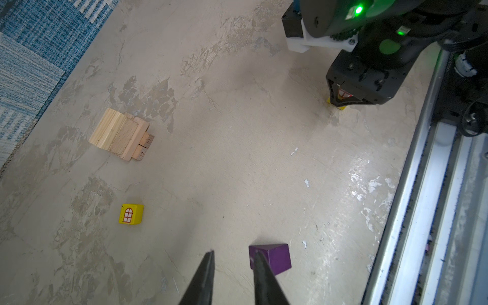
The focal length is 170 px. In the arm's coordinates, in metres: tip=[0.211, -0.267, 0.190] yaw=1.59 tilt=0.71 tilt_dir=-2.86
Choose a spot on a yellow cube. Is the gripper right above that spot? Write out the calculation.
Yellow cube: pixel (131, 212)
Where the gripper would land: (258, 207)
Offset right in the image ≈ -0.209 m
Offset up in the image ≈ -0.007 m
Image right, in the arm's axes = (cos(yaw), sin(yaw)) = (cos(1.59), sin(1.59)) = (-0.019, 1.000)
Image up, in the arm's axes = (-sin(yaw), cos(yaw)) = (-1.000, -0.019)
Move = offset right × image right + offset up × image up = -0.209 × (-0.019, 1.000) + (-0.007) × (-1.000, -0.019) = (0.011, -0.209) m
New position = tip + move = (0.211, -0.267) + (0.011, -0.209) = (0.222, -0.476) m
Length of the move = √(0.011² + (-0.209)²) = 0.209 m
Lined up (within 0.02 m)? 0.209 ≥ 0.02, so no
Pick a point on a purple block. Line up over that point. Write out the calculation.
Purple block: pixel (277, 252)
Where the gripper would land: (258, 207)
Offset right in the image ≈ 0.024 m
Offset up in the image ≈ -0.052 m
Image right, in the arm's axes = (cos(yaw), sin(yaw)) = (cos(1.59), sin(1.59)) = (-0.019, 1.000)
Image up, in the arm's axes = (-sin(yaw), cos(yaw)) = (-1.000, -0.019)
Move = offset right × image right + offset up × image up = 0.024 × (-0.019, 1.000) + (-0.052) × (-1.000, -0.019) = (0.052, 0.025) m
New position = tip + move = (0.211, -0.267) + (0.052, 0.025) = (0.263, -0.242) m
Length of the move = √(0.052² + 0.025²) = 0.058 m
Lined up before moving (within 0.02 m)? 0.058 ≥ 0.02, so no
